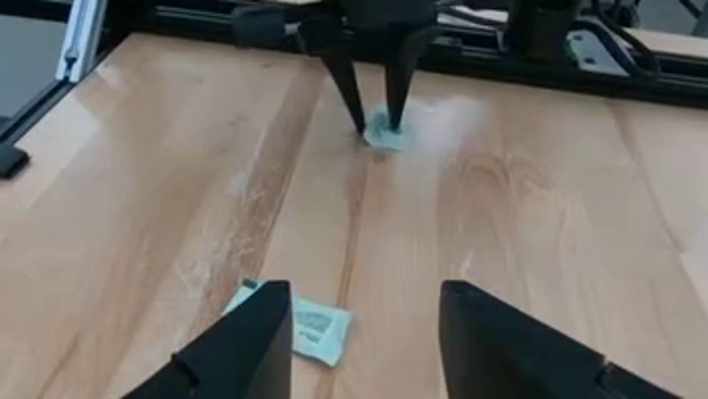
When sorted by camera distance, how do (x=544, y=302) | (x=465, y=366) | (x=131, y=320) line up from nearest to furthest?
1. (x=465, y=366)
2. (x=131, y=320)
3. (x=544, y=302)

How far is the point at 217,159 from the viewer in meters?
0.42

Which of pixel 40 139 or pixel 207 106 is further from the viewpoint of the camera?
pixel 207 106

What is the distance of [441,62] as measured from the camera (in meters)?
0.56

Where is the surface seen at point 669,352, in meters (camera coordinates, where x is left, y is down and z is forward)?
(-0.153, 0.075, 0.327)

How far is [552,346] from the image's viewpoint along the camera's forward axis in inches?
3.22

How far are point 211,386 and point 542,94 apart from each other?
0.53 meters

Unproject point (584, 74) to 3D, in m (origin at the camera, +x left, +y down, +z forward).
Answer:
(-0.192, -0.105, 0.557)

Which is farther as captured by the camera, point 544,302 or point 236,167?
point 236,167

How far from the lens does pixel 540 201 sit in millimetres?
422

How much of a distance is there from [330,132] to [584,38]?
0.861ft

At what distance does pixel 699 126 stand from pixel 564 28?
132 millimetres

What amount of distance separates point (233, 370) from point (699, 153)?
0.51 metres

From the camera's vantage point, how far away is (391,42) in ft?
1.40

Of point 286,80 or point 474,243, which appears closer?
point 474,243

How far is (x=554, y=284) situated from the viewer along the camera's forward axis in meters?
0.36

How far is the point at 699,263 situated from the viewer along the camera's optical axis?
1.274 feet

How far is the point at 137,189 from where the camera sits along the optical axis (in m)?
0.38

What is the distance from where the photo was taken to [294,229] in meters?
0.37

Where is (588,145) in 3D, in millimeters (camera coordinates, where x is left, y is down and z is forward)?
(-172, -40, 492)

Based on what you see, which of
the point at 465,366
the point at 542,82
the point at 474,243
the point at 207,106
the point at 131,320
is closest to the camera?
the point at 465,366

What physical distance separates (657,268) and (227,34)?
1.278ft

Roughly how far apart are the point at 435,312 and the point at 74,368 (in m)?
0.17
